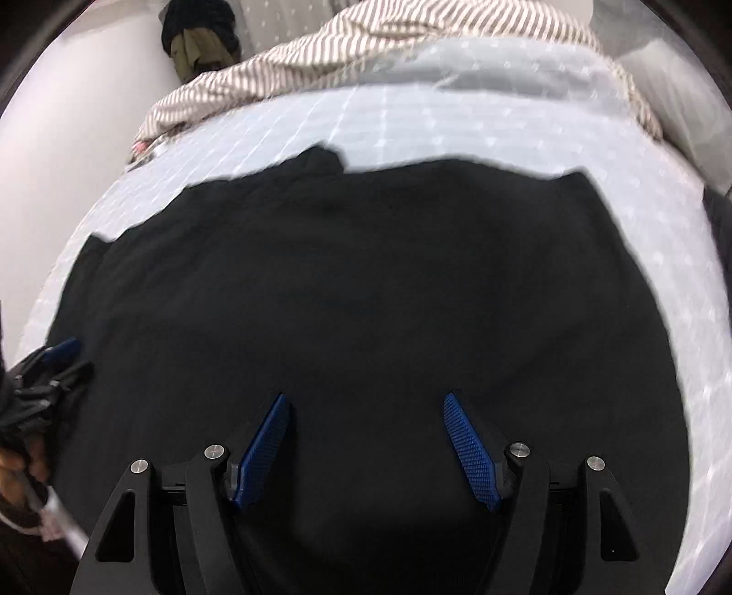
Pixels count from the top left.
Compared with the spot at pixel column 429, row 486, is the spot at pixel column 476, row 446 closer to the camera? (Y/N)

Y

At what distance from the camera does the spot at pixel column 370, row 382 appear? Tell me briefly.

Roughly 13.6 cm from the viewpoint.

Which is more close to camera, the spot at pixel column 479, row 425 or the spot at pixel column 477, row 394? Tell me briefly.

The spot at pixel column 479, row 425, it seems.

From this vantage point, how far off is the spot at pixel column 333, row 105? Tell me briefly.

Depth: 42.2 cm.

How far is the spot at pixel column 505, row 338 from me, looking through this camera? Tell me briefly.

Roughly 13.8 cm from the viewpoint.

